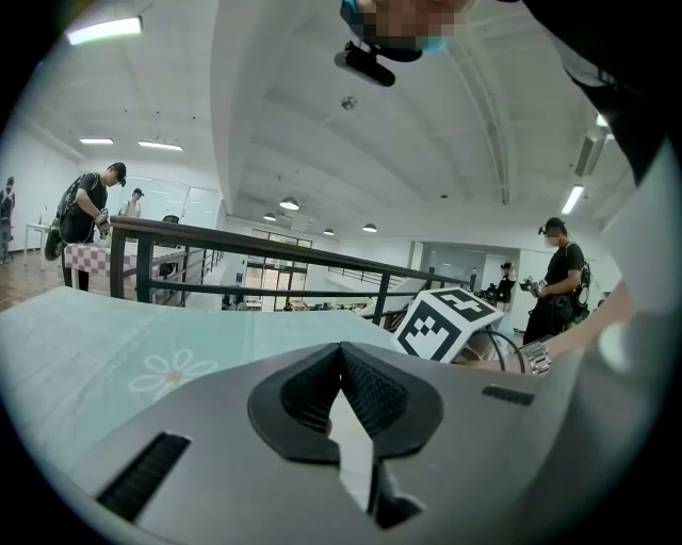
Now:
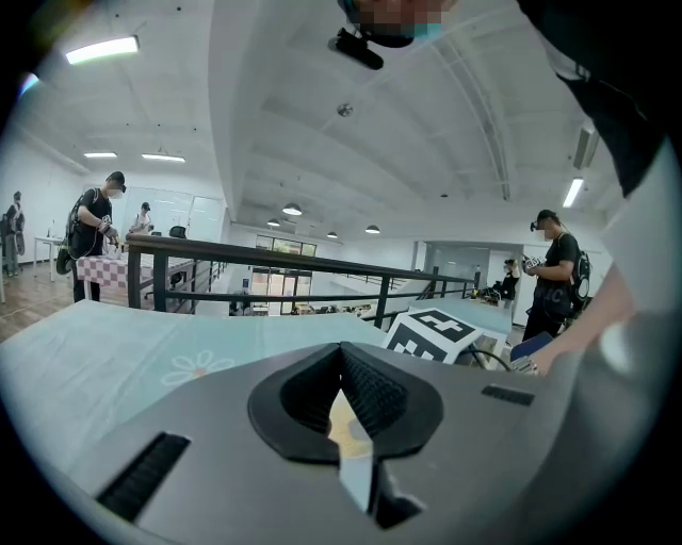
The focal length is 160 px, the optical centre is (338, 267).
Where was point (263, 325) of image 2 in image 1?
[255, 321]
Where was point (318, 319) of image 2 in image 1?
[314, 316]
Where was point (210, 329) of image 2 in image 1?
[193, 324]
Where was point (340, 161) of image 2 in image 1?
[340, 156]
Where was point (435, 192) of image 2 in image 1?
[434, 192]
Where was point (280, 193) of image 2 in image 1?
[278, 186]
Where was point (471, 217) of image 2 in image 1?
[469, 219]
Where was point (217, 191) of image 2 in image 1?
[214, 182]
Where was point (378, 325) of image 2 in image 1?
[377, 323]
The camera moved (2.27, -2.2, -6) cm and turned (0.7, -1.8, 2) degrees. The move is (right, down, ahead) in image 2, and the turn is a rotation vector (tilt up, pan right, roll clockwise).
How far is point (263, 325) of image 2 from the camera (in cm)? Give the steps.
In image 1: (255, 321)
Lens distortion: too large to triangulate
Depth ≈ 51.9 cm
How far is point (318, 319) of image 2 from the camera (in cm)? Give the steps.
In image 1: (314, 316)
Lens distortion: small
Without the rotation = (314, 316) rotated by (-0.7, 1.8, -2) degrees = (321, 319)
Shift in x = 321 − 318 = 3 px, too small to triangulate
Depth ≈ 66.1 cm
